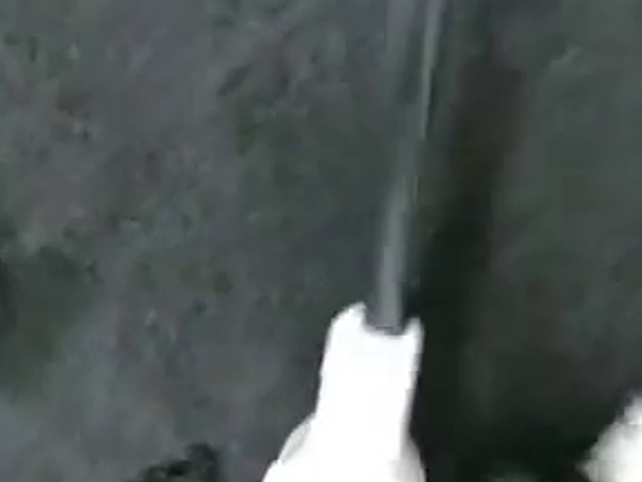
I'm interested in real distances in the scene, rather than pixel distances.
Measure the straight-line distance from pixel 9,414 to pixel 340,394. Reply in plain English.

A straight line from pixel 9,414 to pixel 340,394 would be 0.053m long.

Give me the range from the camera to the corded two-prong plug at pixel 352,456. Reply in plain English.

The camera's distance to the corded two-prong plug at pixel 352,456 comes out to 0.116m.

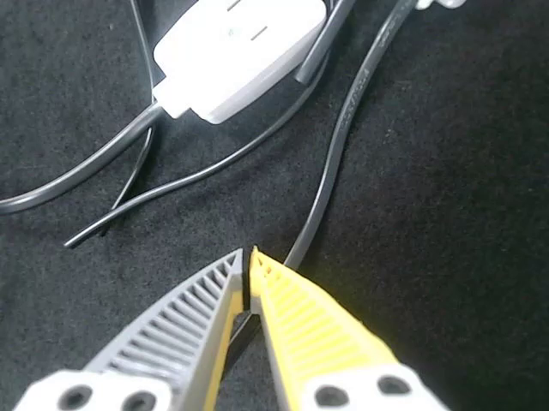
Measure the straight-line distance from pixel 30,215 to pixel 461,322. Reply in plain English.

A straight line from pixel 30,215 to pixel 461,322 would be 0.155m long.

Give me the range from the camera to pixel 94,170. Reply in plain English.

The camera's distance to pixel 94,170 comes out to 0.139m.

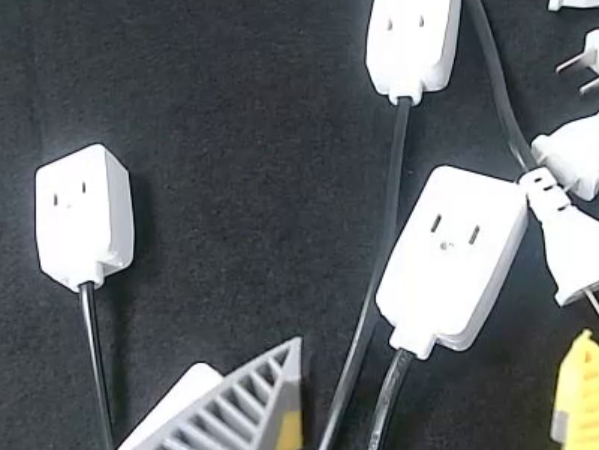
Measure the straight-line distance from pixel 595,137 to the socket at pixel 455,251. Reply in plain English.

A straight line from pixel 595,137 to the socket at pixel 455,251 would be 0.057m long.

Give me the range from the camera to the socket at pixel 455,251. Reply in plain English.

The camera's distance to the socket at pixel 455,251 comes out to 0.191m.

